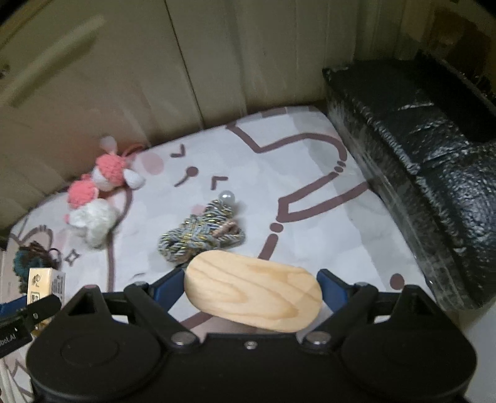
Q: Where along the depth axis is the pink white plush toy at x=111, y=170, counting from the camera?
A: 10.7 inches, roughly.
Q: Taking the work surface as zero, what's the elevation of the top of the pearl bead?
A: It reaches 1.1 inches.
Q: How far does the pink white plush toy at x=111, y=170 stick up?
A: It's 1.8 inches tall.
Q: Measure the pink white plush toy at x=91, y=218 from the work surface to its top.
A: I'd say 1.9 inches.
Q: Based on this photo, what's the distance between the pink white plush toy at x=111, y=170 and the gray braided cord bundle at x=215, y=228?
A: Close to 7.1 inches.
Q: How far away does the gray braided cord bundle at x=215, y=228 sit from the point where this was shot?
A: 8.9 inches or so.
